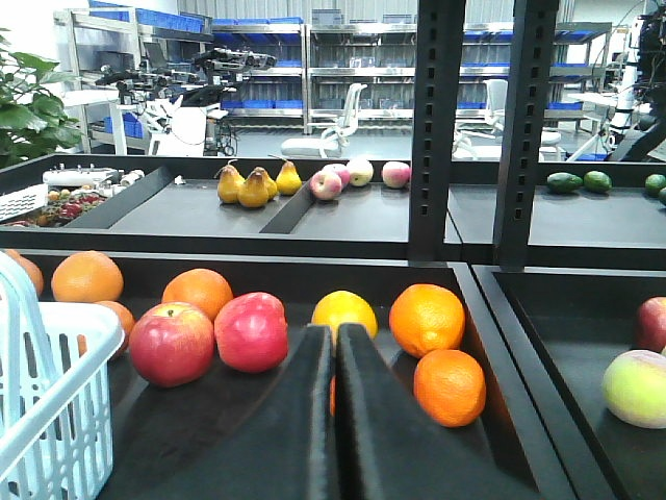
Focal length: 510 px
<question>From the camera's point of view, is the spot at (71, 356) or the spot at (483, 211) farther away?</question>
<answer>The spot at (483, 211)</answer>
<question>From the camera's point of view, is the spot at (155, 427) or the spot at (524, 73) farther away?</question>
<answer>The spot at (524, 73)</answer>
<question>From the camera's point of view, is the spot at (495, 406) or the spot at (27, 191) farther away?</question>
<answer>The spot at (27, 191)</answer>
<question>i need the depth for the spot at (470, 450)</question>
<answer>501 millimeters</answer>
